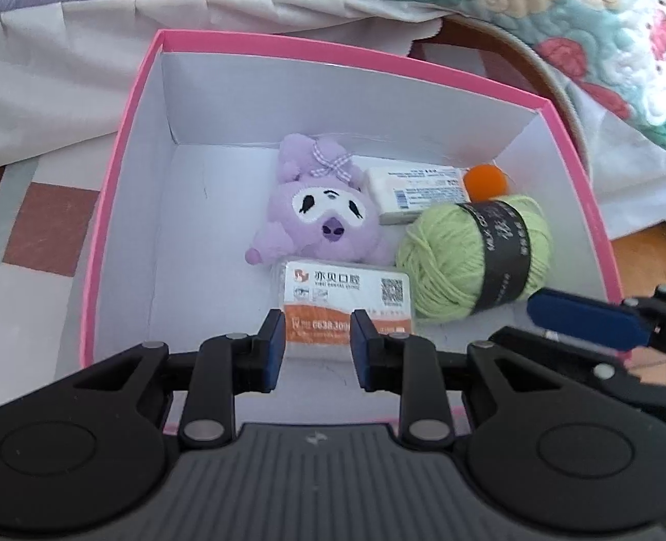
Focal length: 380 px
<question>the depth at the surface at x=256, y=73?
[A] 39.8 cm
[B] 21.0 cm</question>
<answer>[B] 21.0 cm</answer>
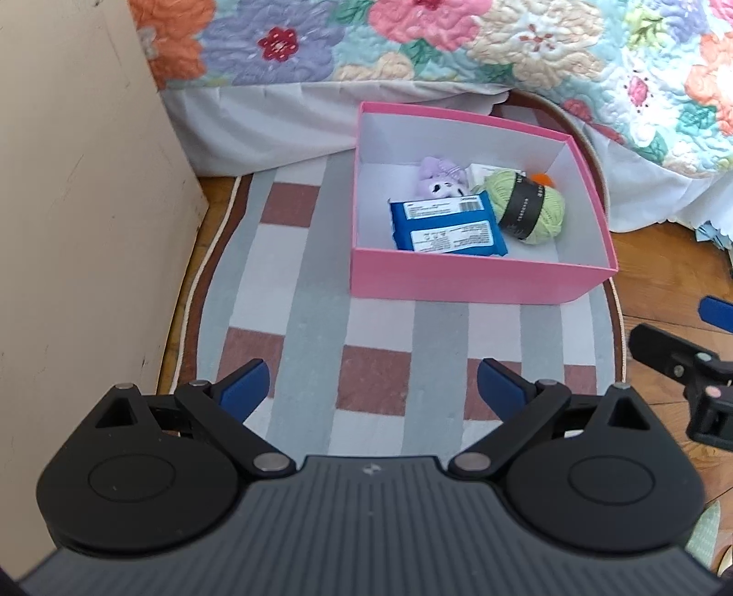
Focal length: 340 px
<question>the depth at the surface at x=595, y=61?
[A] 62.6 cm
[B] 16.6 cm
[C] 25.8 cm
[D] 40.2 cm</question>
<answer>[C] 25.8 cm</answer>
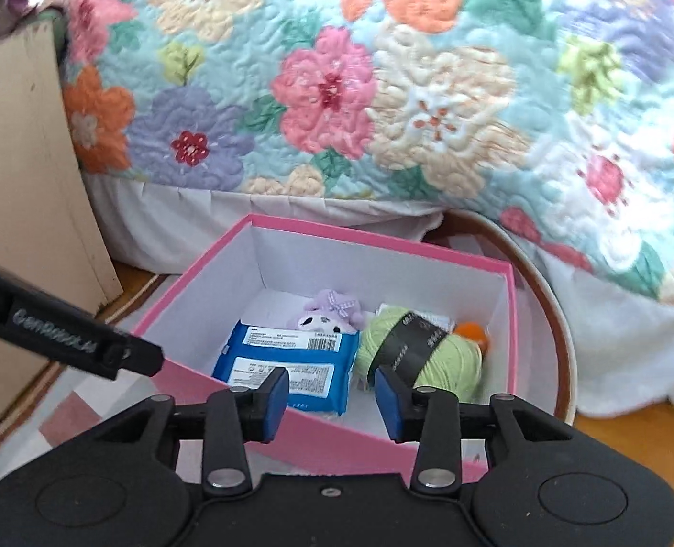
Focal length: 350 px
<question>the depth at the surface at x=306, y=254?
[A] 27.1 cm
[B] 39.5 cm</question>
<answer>[B] 39.5 cm</answer>
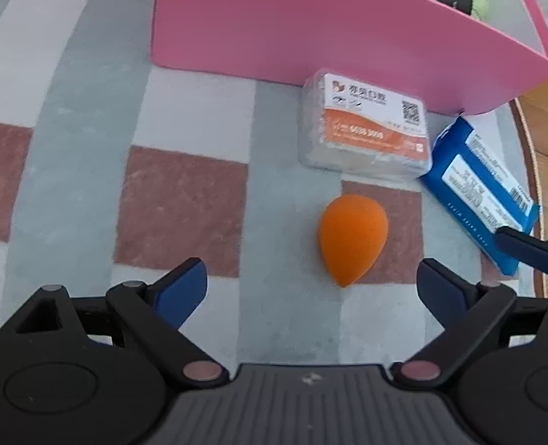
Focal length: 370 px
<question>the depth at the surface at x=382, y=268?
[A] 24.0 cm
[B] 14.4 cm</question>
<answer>[A] 24.0 cm</answer>
